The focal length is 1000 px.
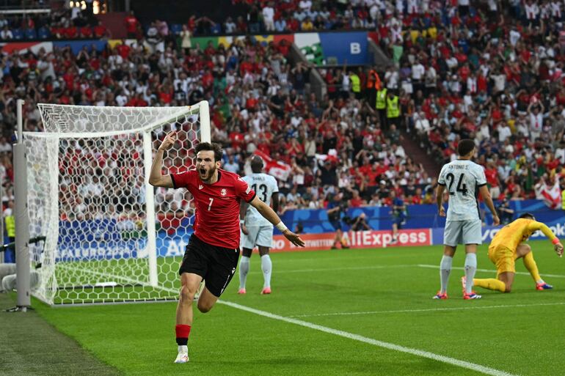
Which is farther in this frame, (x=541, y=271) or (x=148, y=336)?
(x=541, y=271)

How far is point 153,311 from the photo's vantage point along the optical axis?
554 inches

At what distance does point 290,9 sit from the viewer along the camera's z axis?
4328cm

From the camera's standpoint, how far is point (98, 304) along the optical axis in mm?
15352

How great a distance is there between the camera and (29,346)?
1049 centimetres

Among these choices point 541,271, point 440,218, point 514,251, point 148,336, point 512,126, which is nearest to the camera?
point 148,336

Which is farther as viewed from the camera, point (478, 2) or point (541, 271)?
point (478, 2)

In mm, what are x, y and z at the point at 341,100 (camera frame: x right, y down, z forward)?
(2339, -3458, 39500)

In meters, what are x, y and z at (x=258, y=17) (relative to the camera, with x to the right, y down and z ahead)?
(-1.01, -7.20, 42.19)

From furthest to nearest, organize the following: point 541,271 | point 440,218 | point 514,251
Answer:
1. point 440,218
2. point 541,271
3. point 514,251

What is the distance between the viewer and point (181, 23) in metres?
42.1

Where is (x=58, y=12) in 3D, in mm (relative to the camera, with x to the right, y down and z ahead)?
(-8934, -6989, 39750)

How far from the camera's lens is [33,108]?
34469 millimetres

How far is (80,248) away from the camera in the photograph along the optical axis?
19.3 meters

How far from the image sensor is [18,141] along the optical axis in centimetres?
1485

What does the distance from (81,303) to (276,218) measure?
7102 mm

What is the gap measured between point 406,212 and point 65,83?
43.1 feet

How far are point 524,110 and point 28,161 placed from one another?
1071 inches

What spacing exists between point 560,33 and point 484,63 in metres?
4.38

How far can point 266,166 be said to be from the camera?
34.4 meters

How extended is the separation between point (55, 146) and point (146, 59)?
2293 centimetres

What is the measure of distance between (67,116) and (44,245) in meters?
2.12

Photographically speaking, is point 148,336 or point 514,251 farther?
point 514,251
